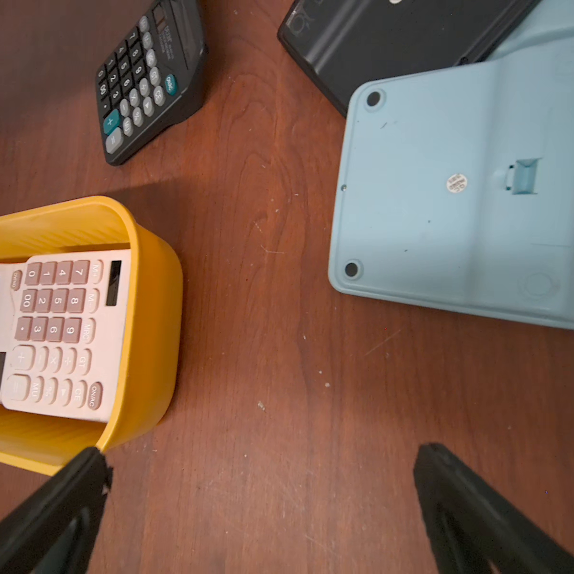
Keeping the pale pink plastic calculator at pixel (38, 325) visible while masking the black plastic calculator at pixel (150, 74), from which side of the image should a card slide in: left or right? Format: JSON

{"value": "right"}

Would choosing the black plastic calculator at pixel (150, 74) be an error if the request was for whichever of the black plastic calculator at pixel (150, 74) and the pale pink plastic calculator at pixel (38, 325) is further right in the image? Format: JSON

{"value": "no"}

